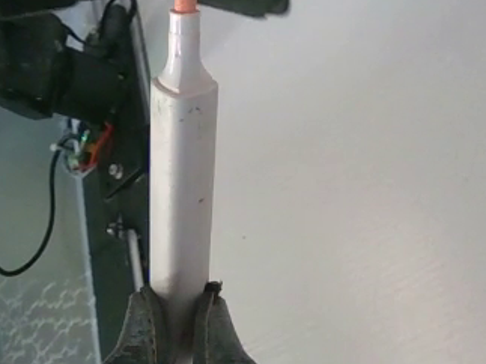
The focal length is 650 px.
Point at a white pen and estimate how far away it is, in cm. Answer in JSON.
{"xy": [184, 86], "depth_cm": 11.6}
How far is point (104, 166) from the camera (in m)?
0.622
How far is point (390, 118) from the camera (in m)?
0.393
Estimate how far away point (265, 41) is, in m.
0.491
